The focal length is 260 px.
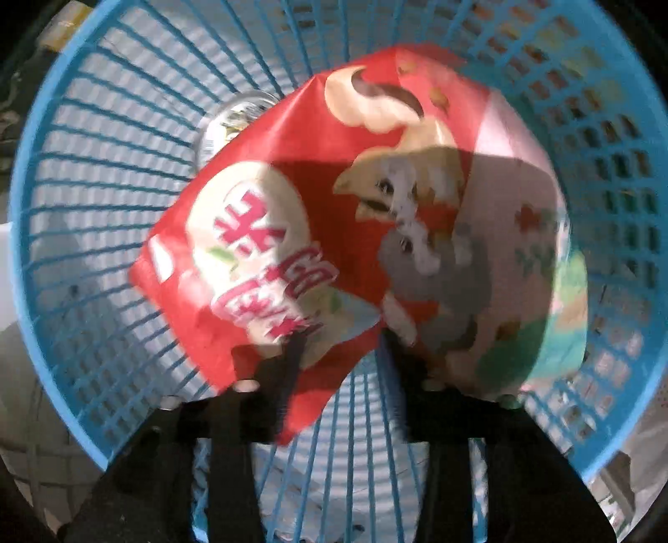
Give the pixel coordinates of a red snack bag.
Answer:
(334, 209)

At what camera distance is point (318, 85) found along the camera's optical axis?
0.08 m

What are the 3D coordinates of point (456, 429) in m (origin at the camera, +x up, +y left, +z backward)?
(-0.043, -0.032, -0.057)

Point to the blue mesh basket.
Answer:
[63, 293]

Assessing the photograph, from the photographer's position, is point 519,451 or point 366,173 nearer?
point 519,451

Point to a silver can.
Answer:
[234, 117]

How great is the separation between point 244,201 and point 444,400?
0.313ft

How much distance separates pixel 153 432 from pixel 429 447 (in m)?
0.08

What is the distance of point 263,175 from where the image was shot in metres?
0.08

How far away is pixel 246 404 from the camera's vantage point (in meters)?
0.07

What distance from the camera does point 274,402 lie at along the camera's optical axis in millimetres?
70

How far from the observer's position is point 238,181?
0.09 metres

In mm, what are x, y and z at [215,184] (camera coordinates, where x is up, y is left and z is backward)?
(35, 48, -86)

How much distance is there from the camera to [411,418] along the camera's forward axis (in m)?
0.06

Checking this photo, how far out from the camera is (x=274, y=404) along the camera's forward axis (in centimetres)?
7.0

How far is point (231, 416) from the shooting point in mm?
58

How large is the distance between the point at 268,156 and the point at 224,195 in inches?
0.87

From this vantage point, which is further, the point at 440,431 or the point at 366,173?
the point at 366,173
